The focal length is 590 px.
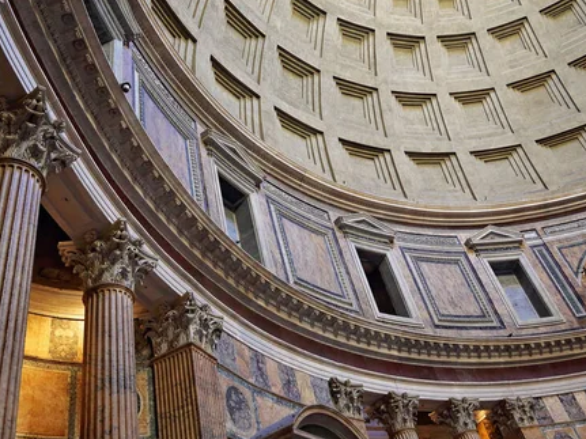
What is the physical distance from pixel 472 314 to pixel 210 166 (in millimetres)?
8847

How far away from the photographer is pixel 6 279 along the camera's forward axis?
5479 millimetres

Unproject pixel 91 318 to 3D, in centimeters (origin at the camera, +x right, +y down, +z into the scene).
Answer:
(-263, 130, 775)

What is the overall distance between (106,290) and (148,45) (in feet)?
24.2

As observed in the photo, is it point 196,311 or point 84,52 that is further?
point 196,311

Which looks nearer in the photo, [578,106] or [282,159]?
[282,159]

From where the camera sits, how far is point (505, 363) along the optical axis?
1598 cm

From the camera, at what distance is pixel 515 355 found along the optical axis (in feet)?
52.9

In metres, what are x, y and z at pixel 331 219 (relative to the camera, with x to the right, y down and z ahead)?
(1.12, 0.00, 17.58)

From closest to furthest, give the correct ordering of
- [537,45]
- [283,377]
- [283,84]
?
[283,377] < [283,84] < [537,45]

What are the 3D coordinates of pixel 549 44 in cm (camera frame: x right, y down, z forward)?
(1037, -708, 2393)

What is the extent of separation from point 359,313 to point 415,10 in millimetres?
15119

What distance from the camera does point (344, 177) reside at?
64.7 feet

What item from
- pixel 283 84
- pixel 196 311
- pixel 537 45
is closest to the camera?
pixel 196 311

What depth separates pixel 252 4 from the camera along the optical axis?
64.3 ft

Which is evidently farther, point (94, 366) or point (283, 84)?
point (283, 84)

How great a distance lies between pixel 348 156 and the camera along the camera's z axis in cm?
2057

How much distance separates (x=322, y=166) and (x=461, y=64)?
9145 millimetres

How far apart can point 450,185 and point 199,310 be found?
48.0 feet

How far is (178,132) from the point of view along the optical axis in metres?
13.1

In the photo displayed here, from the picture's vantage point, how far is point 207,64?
647 inches

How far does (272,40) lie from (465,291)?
10268mm

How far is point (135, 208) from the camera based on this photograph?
368 inches
